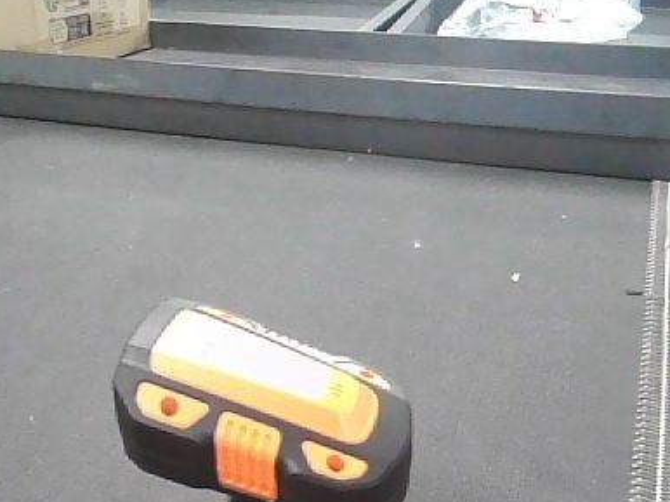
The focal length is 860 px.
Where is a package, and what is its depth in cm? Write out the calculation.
Location: (584, 16)
Edges: (450, 16), (641, 16)
Span in pixels = 641 - 450 = 191 px
Actual span ~ 32.6 cm
Distance from the camera = focal length * actual span / span in pixels = 860 * 32.6 / 191 = 146.8 cm
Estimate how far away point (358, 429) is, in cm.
29.7
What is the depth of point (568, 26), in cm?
143.7
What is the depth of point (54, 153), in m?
0.939
